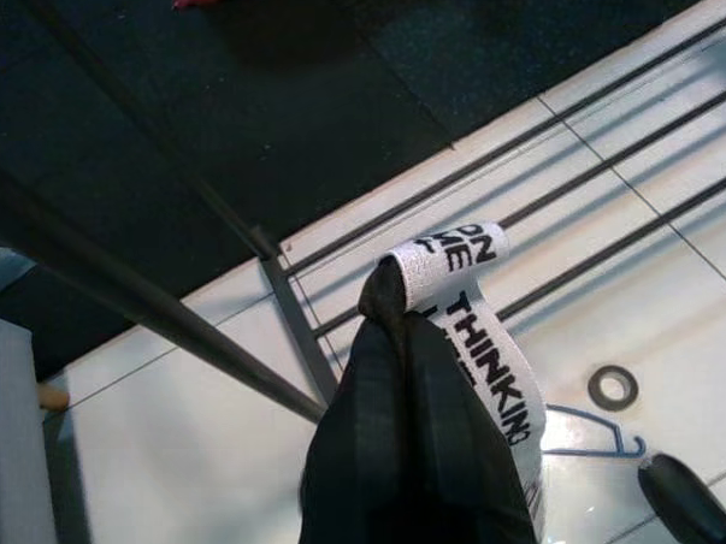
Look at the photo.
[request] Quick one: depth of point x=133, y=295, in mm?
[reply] roughly 200 millimeters
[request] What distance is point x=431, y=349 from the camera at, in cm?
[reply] roughly 8.1 centimeters
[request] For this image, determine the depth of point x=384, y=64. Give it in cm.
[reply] roughly 96.2 centimeters
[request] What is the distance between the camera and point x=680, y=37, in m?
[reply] roughly 0.863 meters
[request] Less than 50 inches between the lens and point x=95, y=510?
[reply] yes
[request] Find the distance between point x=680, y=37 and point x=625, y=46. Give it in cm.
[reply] roughly 9.2 centimeters
